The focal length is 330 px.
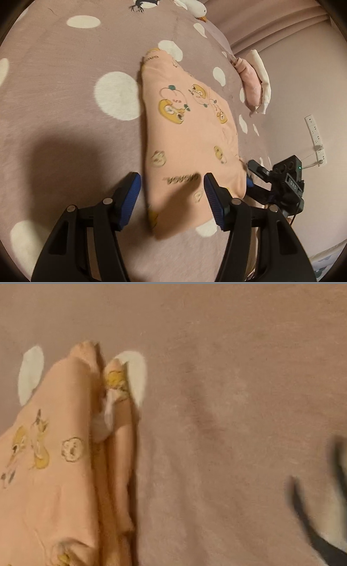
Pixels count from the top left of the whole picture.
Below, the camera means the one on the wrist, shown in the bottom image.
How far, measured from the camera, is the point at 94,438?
0.166 meters

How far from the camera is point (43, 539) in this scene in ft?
0.485

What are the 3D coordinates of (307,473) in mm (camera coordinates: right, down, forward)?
(42, 13, 95)

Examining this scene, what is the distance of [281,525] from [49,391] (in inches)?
6.21

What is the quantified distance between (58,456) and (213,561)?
3.86 inches

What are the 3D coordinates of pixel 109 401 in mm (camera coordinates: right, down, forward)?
(-35, -13, 182)

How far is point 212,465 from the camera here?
0.123 meters

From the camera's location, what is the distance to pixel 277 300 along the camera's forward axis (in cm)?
13.1

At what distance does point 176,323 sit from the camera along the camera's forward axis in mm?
181

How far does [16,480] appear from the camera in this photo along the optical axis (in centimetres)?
20.2

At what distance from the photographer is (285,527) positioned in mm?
93

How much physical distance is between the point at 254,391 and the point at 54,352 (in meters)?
0.236

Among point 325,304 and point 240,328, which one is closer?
point 325,304

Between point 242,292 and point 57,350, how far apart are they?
206 mm

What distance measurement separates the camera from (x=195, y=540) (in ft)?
0.375

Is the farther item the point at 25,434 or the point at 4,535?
the point at 25,434

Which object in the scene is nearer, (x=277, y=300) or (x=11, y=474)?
(x=277, y=300)
